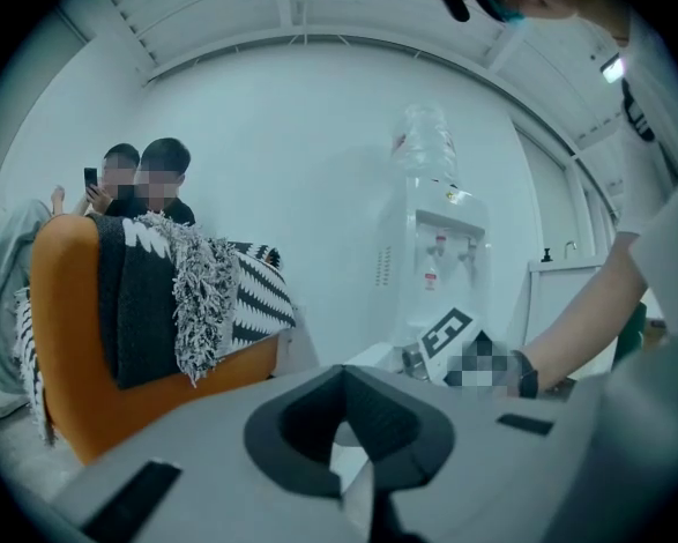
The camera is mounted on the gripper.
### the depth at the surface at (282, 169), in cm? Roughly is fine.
75

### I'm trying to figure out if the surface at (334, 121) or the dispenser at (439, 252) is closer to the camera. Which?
dispenser at (439, 252)

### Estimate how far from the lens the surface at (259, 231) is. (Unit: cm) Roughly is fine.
72

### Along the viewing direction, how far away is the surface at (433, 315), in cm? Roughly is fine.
42

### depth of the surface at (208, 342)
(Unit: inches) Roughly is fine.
7

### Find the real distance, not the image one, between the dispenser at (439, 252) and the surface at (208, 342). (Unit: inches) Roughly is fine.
19

